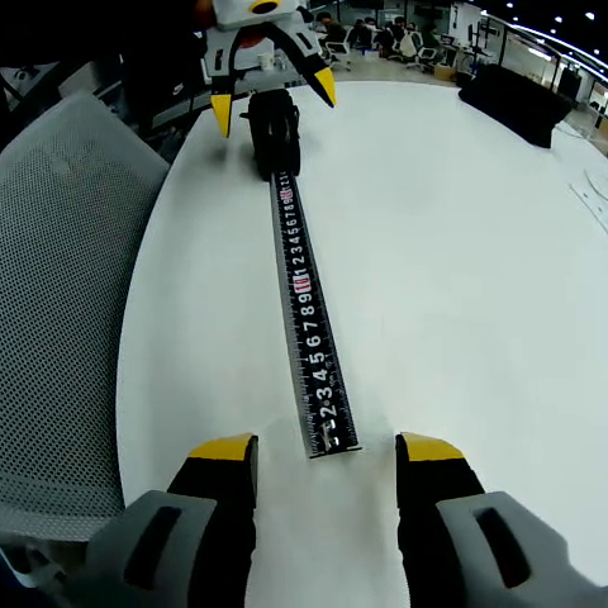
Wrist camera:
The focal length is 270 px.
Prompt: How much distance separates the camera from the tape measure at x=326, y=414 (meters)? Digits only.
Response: 0.128

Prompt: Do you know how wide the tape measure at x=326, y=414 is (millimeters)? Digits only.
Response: 27

